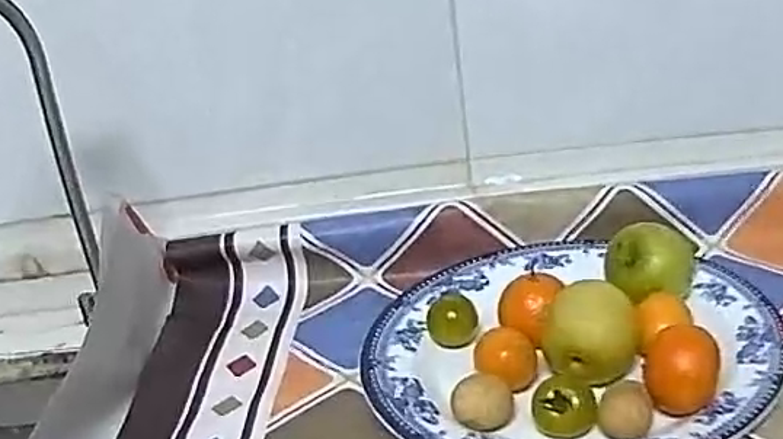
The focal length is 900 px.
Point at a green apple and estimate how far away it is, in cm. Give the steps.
Pixel: (654, 258)
Opposite edges: (606, 261), (694, 261)
Size in the image = 694 - 606 = 88 px
Physical size ≈ 4.9 cm
Depth = focal length * physical size / size in the image = 900 * 4.9 / 88 = 50.1 cm
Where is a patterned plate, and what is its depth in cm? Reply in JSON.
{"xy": [411, 375], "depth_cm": 45.0}
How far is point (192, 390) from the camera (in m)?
0.464
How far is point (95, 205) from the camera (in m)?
0.554
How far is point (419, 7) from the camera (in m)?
0.520
